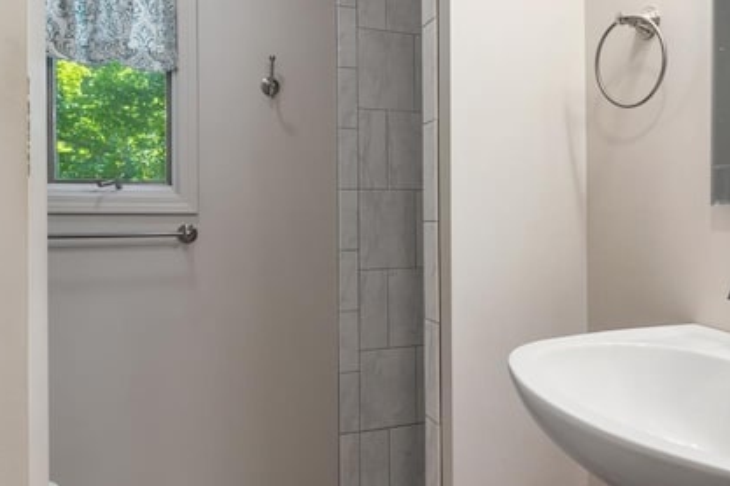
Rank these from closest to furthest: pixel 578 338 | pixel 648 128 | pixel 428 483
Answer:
pixel 578 338, pixel 648 128, pixel 428 483

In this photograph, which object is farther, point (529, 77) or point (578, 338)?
point (529, 77)

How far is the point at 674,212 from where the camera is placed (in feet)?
3.24

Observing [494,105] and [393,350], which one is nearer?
[494,105]

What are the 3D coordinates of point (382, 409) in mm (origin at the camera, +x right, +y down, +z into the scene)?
(81, 666, 2157)

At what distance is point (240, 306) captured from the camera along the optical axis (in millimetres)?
2016

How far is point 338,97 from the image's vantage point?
2.08m

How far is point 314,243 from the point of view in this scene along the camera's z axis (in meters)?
2.08

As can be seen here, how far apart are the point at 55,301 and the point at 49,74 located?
76 cm

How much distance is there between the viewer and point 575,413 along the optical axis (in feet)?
1.90

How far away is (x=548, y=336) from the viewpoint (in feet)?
3.99

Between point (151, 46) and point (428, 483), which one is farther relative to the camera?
point (151, 46)

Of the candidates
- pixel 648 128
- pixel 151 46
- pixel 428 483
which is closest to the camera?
pixel 648 128

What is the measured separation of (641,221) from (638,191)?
7cm

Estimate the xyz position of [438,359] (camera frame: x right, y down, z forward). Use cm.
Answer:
(17, 27, 121)

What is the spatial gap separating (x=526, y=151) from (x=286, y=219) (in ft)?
3.56

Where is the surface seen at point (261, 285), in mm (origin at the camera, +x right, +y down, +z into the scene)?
(-364, 155, 2032)

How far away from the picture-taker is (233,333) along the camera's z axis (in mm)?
2010

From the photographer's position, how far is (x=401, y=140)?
2.17m

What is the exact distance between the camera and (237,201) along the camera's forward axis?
200 cm

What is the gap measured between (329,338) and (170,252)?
0.64 m

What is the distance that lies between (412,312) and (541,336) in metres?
1.00

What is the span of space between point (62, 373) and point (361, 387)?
39.2 inches
